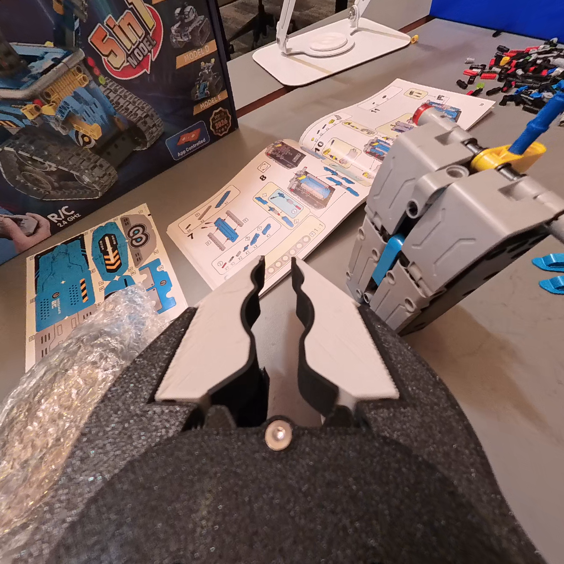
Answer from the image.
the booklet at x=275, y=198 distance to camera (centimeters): 22.8
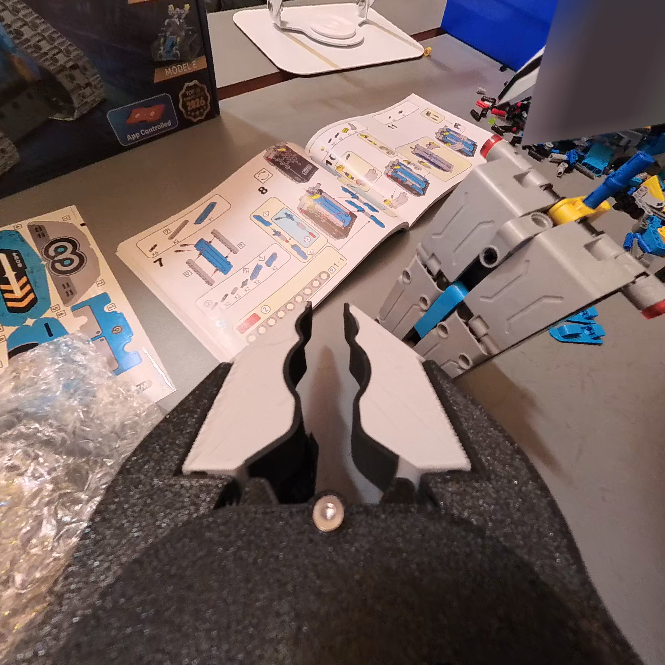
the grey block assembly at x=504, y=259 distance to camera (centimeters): 9.1
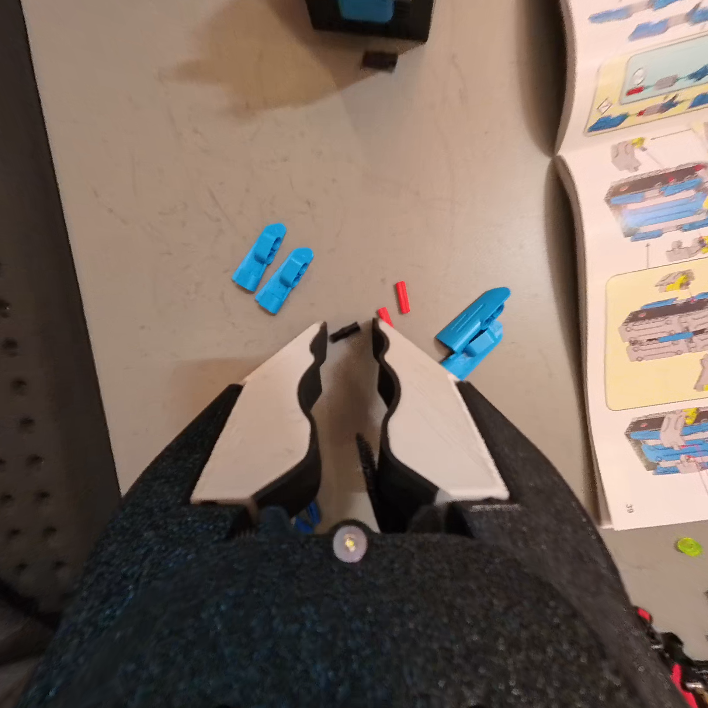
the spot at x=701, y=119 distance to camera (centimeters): 12.6
